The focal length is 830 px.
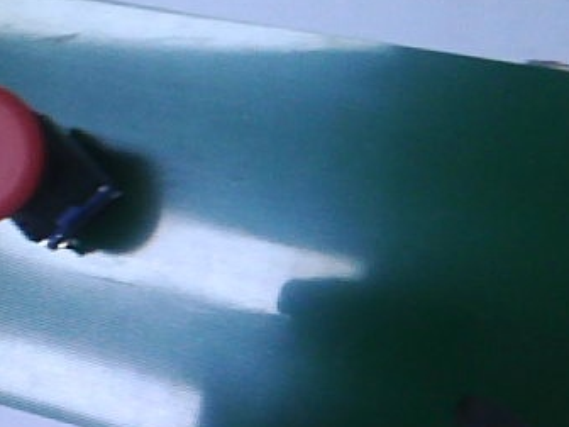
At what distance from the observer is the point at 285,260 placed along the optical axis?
10.87 inches

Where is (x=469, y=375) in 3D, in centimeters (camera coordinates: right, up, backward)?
(5.7, -5.1, -27.0)

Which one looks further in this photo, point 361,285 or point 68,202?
point 361,285

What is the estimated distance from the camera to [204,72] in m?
0.28

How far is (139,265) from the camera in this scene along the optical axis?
0.28 metres

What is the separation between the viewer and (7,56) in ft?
0.94

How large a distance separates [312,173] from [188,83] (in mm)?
52

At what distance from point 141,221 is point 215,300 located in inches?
1.46

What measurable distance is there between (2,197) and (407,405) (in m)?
0.14

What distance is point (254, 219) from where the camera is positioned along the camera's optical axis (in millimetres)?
278

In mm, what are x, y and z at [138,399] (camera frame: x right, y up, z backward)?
(-49, -62, -274)

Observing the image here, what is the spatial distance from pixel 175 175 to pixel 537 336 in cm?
12.6

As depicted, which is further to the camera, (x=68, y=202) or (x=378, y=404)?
(x=378, y=404)

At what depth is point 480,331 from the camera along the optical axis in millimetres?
271

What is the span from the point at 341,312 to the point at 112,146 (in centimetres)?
9.5

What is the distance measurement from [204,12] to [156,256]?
0.410 ft

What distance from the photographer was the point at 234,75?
0.28m

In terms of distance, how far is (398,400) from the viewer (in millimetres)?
270

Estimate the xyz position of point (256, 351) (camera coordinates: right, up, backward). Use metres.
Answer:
(-0.009, -0.045, -0.274)

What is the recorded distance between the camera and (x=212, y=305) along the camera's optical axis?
0.28 meters

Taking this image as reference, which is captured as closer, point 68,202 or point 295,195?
point 68,202
